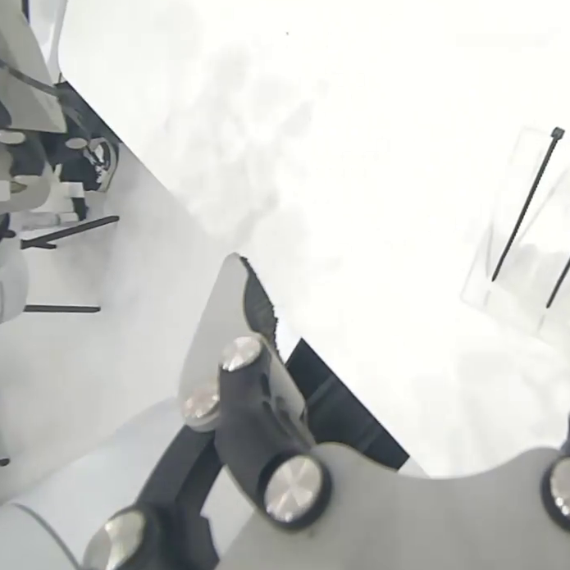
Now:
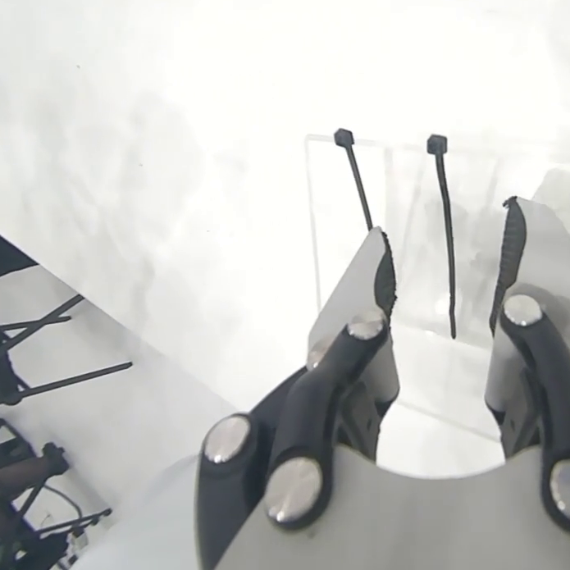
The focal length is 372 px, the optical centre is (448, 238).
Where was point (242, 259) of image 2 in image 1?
[371, 212]
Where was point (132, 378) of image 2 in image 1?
[94, 324]
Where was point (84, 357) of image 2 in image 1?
[53, 289]
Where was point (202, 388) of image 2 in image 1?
[163, 353]
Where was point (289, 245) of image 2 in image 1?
[422, 209]
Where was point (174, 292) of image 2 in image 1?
[287, 226]
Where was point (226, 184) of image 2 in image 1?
[385, 150]
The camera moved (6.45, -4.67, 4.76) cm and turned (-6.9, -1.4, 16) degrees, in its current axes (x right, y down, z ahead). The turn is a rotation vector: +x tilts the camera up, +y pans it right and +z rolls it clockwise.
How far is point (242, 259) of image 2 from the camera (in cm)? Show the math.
Match in image 1: (371, 212)
Lens distortion: small
Without the rotation = (371, 212) rotated by (6.9, 1.4, -16) degrees = (369, 189)
Parallax in x = 369 - 242 = 127 px
Pixels from centre = 369 - 448 = -79 px
Depth = (focal length * move right - pixels from centre * move ahead) / parallax = (372 * 6.45 - (-79) * 4.76) / 127 = (2399.4 - (-376.04)) / 127 = 2775.44 / 127 = 21.9 cm
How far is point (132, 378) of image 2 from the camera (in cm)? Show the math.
Match in image 1: (94, 324)
Lens distortion: too large to triangulate
Depth ≈ 192.3 cm
